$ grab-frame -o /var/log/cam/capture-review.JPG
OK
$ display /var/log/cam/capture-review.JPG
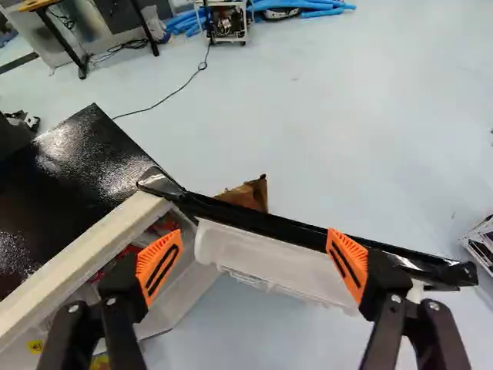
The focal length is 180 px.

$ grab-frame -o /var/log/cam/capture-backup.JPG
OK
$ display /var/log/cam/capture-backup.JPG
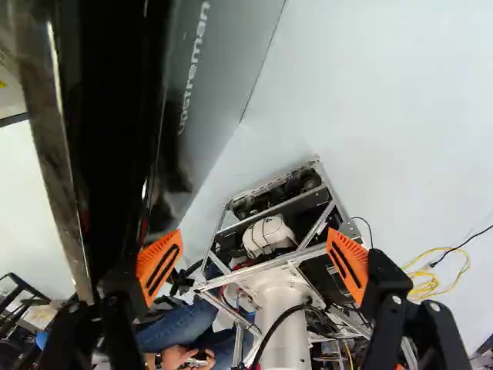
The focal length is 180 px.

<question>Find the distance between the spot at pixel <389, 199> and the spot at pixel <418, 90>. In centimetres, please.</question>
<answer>The spot at pixel <389, 199> and the spot at pixel <418, 90> are 53.8cm apart.</answer>
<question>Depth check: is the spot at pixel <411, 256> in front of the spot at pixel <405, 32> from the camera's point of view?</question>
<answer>no</answer>
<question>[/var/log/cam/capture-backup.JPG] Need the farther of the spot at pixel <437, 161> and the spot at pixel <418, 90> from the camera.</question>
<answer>Between the spot at pixel <437, 161> and the spot at pixel <418, 90>, the greater distance from the camera belongs to the spot at pixel <437, 161>.</answer>
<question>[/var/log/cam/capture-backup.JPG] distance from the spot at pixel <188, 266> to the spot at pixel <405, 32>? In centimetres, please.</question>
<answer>distance from the spot at pixel <188, 266> to the spot at pixel <405, 32> is roughly 182.2cm</answer>
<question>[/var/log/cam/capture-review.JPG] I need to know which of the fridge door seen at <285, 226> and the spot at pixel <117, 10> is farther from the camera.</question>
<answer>Of the fridge door seen at <285, 226> and the spot at pixel <117, 10>, the one farther from the camera is the spot at pixel <117, 10>.</answer>
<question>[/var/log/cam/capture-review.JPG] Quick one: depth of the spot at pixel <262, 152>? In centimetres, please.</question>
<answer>The scene depth at the spot at pixel <262, 152> is 143.3cm.</answer>
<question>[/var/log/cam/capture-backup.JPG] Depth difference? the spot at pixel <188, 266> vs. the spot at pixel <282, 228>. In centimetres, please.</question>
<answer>Behind the spot at pixel <282, 228>, at a greater camera distance, sits the spot at pixel <188, 266>, by 89.1cm.</answer>
